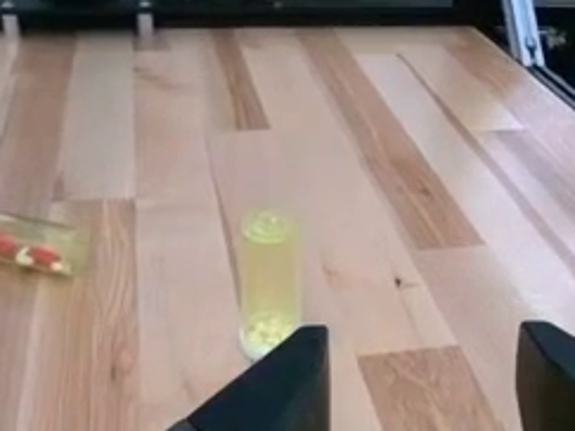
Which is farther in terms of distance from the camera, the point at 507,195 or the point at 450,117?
the point at 450,117

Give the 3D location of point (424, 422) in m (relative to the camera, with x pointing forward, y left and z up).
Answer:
(0.287, -0.053, -0.079)

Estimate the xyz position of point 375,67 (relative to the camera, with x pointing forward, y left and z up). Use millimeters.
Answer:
(620, -72, 120)

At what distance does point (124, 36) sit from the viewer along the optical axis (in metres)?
0.66

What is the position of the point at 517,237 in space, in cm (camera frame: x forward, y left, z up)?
(40.3, -12.4, -1.2)

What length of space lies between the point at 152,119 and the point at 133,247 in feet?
0.51

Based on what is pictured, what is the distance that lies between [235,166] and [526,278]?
0.18 meters

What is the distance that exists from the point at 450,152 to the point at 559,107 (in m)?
0.13

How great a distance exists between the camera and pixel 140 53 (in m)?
0.62

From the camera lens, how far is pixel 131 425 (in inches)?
11.24

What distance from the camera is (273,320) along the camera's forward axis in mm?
310

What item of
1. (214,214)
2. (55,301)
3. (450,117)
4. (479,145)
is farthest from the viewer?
(450,117)

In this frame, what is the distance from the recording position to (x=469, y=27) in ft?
2.36

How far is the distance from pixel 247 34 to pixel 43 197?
30.6cm

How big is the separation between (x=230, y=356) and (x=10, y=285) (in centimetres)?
11.1

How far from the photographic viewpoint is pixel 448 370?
0.31 meters

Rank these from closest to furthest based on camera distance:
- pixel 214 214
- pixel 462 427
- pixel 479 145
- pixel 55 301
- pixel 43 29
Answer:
pixel 462 427 < pixel 55 301 < pixel 214 214 < pixel 479 145 < pixel 43 29

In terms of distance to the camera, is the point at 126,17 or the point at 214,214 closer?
the point at 214,214

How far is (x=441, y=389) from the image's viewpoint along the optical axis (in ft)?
0.99

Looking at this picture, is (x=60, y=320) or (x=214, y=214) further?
(x=214, y=214)

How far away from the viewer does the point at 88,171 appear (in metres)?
0.45

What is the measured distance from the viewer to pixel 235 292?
35.6 centimetres

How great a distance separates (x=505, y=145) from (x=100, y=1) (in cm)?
36.5
